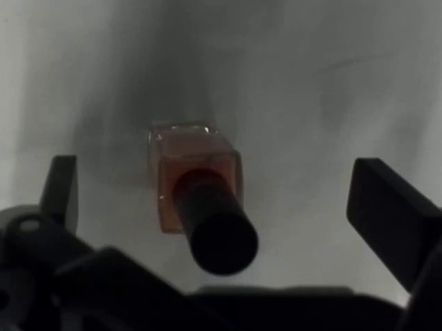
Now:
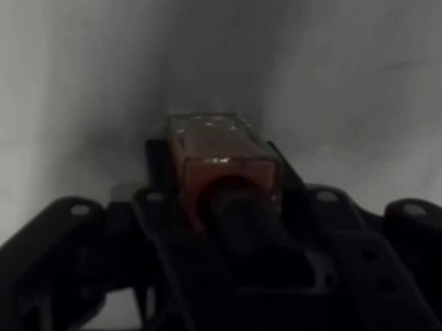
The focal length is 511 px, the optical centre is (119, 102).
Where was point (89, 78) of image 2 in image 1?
[73, 90]
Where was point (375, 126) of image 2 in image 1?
[326, 119]
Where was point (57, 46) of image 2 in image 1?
[44, 64]
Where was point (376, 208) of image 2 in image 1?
[334, 192]
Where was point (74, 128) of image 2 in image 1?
[62, 135]
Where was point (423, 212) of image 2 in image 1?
on the gripper
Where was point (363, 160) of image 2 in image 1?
[319, 150]
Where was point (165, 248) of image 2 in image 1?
on the gripper
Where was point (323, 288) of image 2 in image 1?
on the gripper
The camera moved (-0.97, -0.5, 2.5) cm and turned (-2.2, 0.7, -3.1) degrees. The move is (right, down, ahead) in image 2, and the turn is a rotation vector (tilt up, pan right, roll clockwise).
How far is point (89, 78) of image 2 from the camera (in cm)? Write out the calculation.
In image 1: (73, 90)
Lens distortion: small
Without the rotation = (73, 90) rotated by (2.2, -0.7, 3.1) degrees = (68, 68)
Disparity in x = 68 - 89 = -21 px
Pixels from centre = 68 - 119 = -51 px
Depth = (focal length * move right - pixels from centre * move ahead) / disparity = (511 * (-0.97) - (-51) * 2.5) / (-21) = (-495.67 - (-127.5)) / (-21) = -368.17 / (-21) = 17.5 cm
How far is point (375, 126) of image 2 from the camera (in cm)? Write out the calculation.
In image 1: (326, 119)
Lens distortion: small
Without the rotation = (326, 119) rotated by (2.2, -0.7, 3.1) degrees = (318, 110)
Disparity in x = 318 - 375 = -57 px
Pixels from centre = 318 - 119 = 199 px
Depth = (focal length * move right - pixels from centre * move ahead) / disparity = (511 * (-0.97) - 199 * 2.5) / (-57) = (-495.67 - 497.5) / (-57) = -993.17 / (-57) = 17.4 cm
